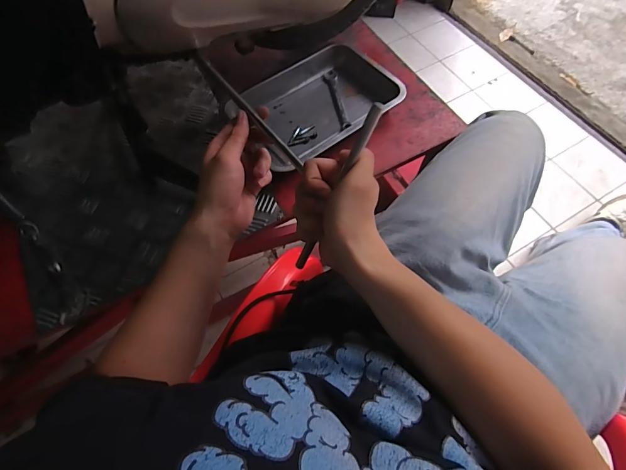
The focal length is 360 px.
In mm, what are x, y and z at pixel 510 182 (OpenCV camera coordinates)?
(298, -79, 540)

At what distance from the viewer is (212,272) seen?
408 millimetres

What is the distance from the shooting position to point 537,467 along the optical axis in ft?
0.955

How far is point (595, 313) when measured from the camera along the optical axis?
476 millimetres

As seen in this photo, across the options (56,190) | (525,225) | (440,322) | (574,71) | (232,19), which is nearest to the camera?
(440,322)

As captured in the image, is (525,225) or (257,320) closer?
(257,320)

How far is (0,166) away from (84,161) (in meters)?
0.348

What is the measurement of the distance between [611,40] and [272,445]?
7.565 ft

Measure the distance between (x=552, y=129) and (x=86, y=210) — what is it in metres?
1.499

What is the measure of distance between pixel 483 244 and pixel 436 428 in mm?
289

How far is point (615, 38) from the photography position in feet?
5.558

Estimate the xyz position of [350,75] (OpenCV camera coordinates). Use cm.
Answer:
(7.8, -33.4, 74.8)

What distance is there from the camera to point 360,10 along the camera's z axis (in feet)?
2.337

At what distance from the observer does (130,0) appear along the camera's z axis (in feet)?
1.191

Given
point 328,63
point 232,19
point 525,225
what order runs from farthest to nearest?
point 525,225 > point 328,63 > point 232,19

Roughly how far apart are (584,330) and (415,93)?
0.514m

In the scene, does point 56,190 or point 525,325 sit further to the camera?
point 56,190

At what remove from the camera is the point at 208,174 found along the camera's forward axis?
0.385 m

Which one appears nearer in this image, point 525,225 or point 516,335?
point 516,335

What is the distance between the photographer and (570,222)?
115.4 cm

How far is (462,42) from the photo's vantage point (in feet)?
5.181

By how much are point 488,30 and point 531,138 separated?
147.8 cm

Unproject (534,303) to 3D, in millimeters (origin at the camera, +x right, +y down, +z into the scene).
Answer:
(299, 93, 482)
